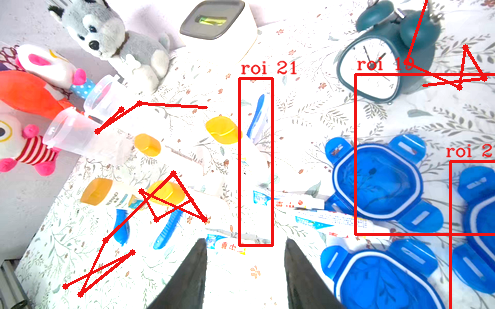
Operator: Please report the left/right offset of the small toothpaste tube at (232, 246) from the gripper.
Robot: Left 0.7 inches
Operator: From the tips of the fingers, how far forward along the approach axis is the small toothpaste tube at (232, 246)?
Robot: 3.6 inches
